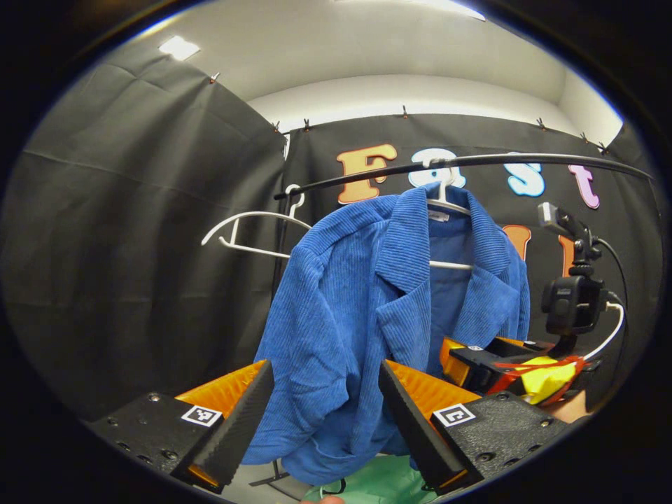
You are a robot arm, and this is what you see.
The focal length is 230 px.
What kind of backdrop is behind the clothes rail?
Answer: Black curtains hang behind the rail, with colourful letters attached to them.
How far is the spot at pixel <295, 365> from where the picture was taken? No need to be exact.
Answer: About 21 centimetres.
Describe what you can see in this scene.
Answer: A blue corduroy jacket hangs from a dark rail on a white hanger, with another white hanger to its left. Black gripper jaws with orange inner parts reach in from the bottom, and another device with a camera and cables is on the right. Behind them are dark curtains with colourful letters on them.
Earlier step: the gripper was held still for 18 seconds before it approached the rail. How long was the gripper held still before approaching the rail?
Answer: 18 seconds
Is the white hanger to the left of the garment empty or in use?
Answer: The white hanger on the left is empty.
